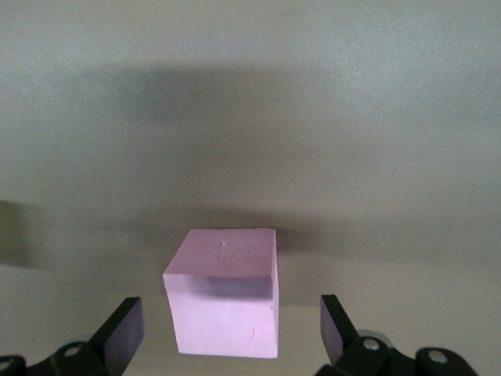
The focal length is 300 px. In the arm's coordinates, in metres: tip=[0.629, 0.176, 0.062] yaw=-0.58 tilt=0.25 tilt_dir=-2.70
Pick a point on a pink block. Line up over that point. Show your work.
Pink block: pixel (221, 277)
Spot straight below the gripper: (234, 293)
Error right in the picture ≈ -0.007 m
Error up in the picture ≈ 0.009 m
Picture right, in the arm's axes = (cos(yaw), sin(yaw)) = (cos(-0.58), sin(-0.58)) = (0.836, -0.548)
Picture up, in the arm's axes = (-sin(yaw), cos(yaw)) = (0.548, 0.836)
Move = error right × picture right + error up × picture up = -0.007 × (0.836, -0.548) + 0.009 × (0.548, 0.836) = (-0.001, 0.011) m
Target = tip + move = (0.629, 0.176) + (-0.001, 0.011) = (0.628, 0.187) m
Distance to move = √((-0.001)² + 0.011²) = 0.011 m
Lined up already (within 0.02 m)? 0.011 < 0.02, so yes
